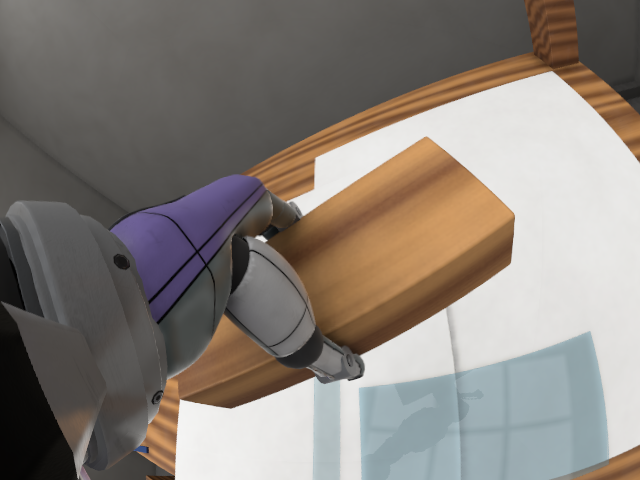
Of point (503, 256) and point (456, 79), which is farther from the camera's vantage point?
point (456, 79)

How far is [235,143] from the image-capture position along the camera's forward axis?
152.4cm

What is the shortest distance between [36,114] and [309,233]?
2317mm

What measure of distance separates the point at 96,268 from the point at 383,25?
134.5cm

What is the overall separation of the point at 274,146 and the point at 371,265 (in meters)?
1.549

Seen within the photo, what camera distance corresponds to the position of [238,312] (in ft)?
0.290

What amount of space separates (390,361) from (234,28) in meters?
1.342

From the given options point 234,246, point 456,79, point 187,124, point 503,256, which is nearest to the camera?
point 234,246

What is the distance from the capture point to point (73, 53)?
86.7cm

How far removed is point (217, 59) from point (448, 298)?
140.7cm

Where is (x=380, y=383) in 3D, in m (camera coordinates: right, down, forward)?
(0.092, 0.219, 0.387)

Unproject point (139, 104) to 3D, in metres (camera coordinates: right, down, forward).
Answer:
(-1.010, -0.758, 1.234)

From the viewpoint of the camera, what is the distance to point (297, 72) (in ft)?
3.842

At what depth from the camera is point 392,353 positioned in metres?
0.402

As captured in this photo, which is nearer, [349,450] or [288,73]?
[349,450]

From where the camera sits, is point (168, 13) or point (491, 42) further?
point (491, 42)

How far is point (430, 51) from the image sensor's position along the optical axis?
1.037 m

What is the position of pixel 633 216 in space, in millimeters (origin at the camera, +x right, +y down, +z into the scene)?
(513, -38, 255)

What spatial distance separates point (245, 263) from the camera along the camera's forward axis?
3.47 inches

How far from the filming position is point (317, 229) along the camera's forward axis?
164 mm

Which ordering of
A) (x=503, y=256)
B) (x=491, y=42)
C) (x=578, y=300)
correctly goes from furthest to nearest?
(x=491, y=42) > (x=578, y=300) > (x=503, y=256)

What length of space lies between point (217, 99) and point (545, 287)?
59.49 inches

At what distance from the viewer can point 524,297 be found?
0.332 metres
